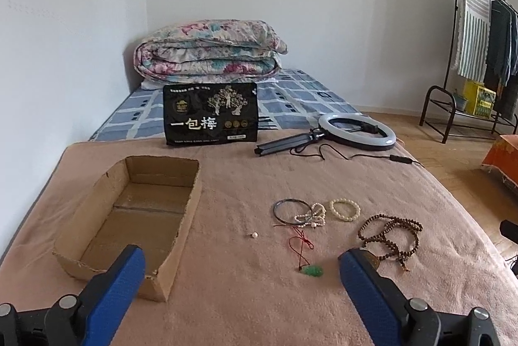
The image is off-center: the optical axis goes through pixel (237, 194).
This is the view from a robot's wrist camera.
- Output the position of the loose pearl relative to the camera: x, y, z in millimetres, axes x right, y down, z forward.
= (20, 89, 393)
